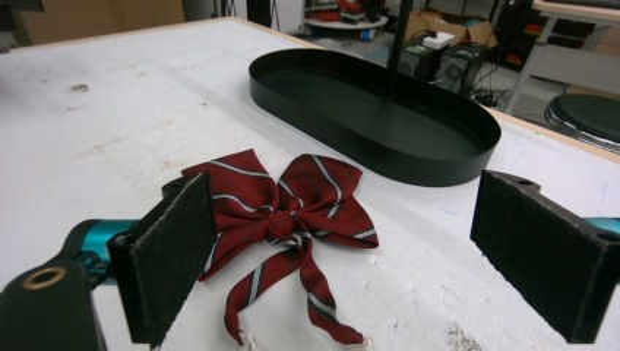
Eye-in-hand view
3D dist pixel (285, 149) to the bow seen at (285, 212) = 10.0 centimetres.
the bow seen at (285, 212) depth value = 21.7 centimetres.
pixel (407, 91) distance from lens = 39.3 centimetres.
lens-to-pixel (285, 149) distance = 30.3 centimetres.
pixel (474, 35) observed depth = 224.1 centimetres.
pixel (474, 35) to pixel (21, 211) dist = 264.4 centimetres.
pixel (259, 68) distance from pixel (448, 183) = 27.4 centimetres.
